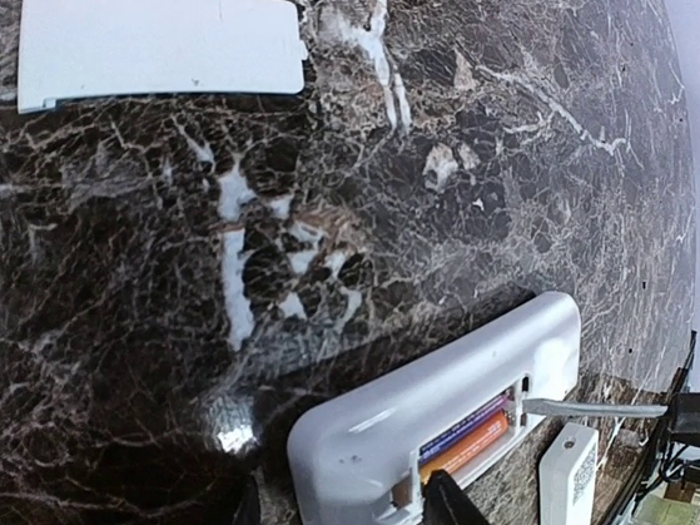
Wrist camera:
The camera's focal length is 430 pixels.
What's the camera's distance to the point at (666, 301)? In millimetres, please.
Its depth is about 360 millimetres.
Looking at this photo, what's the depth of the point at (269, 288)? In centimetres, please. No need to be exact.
Around 9 centimetres.
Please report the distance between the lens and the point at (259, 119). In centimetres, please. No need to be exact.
9 centimetres from the camera.
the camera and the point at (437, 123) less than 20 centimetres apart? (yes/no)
yes
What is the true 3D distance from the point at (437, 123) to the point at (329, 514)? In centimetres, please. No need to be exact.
About 11 centimetres apart.
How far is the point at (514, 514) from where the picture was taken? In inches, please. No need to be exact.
Around 7 inches.
